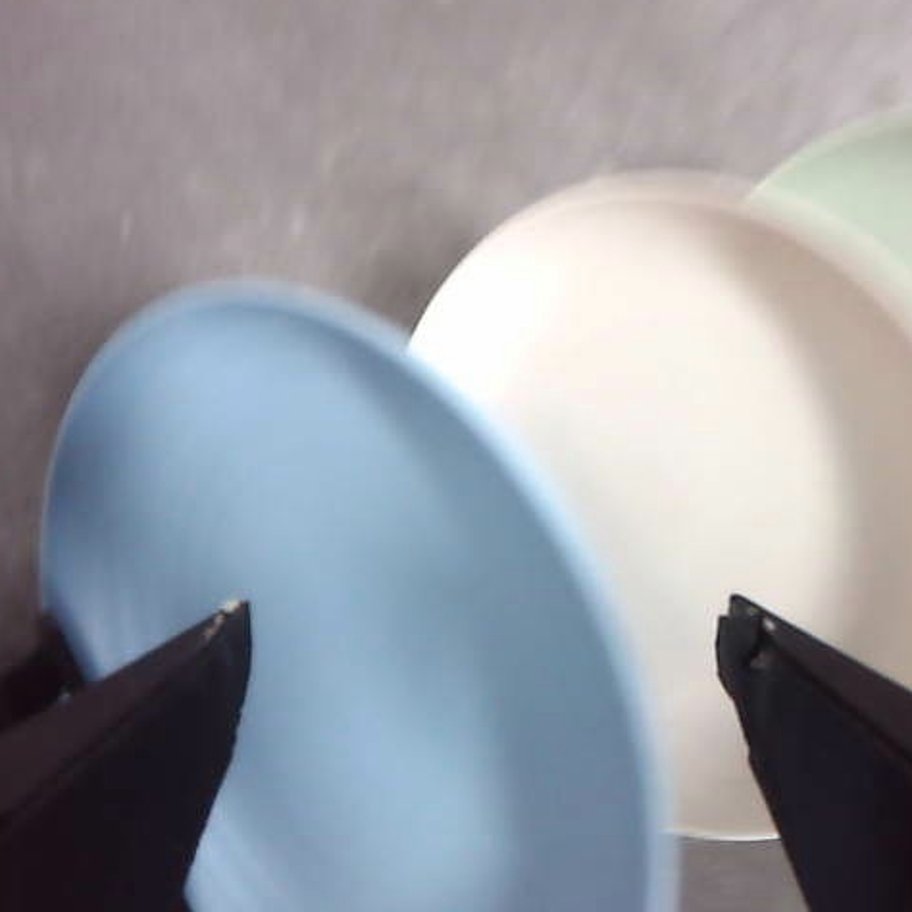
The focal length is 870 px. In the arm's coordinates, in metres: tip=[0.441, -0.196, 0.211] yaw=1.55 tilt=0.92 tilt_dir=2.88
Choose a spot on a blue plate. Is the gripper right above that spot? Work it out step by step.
Blue plate: at (441, 757)
Spot straight below the gripper: (365, 764)
Offset right in the image ≈ 0.016 m
Offset up in the image ≈ -0.001 m
Image right, in the arm's axes = (cos(yaw), sin(yaw)) = (cos(1.55), sin(1.55)) = (0.021, 1.000)
Image up, in the arm's axes = (-sin(yaw), cos(yaw)) = (-1.000, 0.021)
Move = offset right · image right + offset up · image up = 0.016 · (0.021, 1.000) + (-0.001) · (-1.000, 0.021) = (0.001, 0.016) m
Target = tip + move = (0.441, -0.196) + (0.001, 0.016) = (0.442, -0.180) m
Length of the move = √(0.001² + 0.016²) = 0.016 m
Lined up (within 0.02 m)? 0.016 < 0.02, so yes
